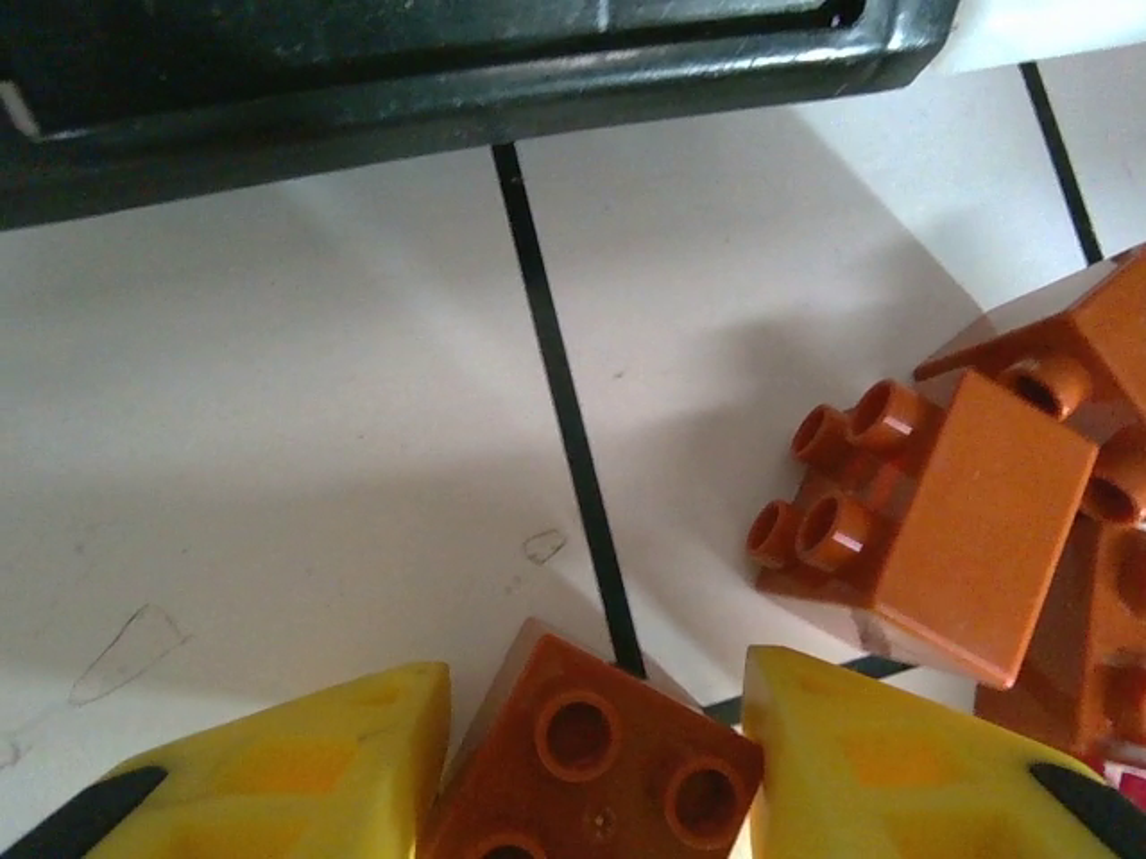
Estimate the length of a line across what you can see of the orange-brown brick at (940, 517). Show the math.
Physical span: about 3.4 cm
Edges: (809, 470), (1056, 559)
Span in the image = sqrt((1056 - 809)^2 + (559 - 470)^2) = 263 px
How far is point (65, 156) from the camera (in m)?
0.069
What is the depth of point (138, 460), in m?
0.097
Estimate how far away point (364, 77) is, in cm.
7.5
